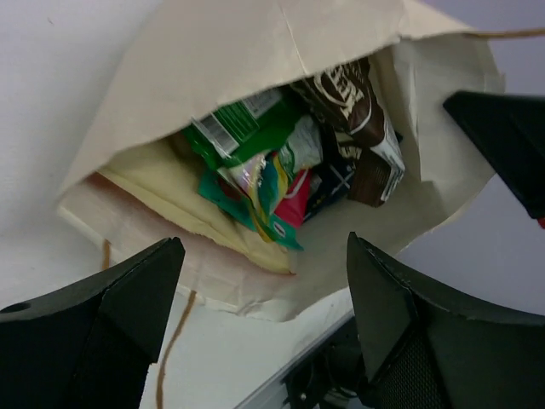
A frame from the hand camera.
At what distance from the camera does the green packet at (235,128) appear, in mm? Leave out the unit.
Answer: 228
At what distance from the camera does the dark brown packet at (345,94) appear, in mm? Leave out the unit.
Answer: 201
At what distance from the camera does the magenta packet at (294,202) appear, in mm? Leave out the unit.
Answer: 317
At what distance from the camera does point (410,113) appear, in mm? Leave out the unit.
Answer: 221
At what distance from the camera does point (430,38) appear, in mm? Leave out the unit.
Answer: 191
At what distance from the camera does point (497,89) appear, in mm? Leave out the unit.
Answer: 194
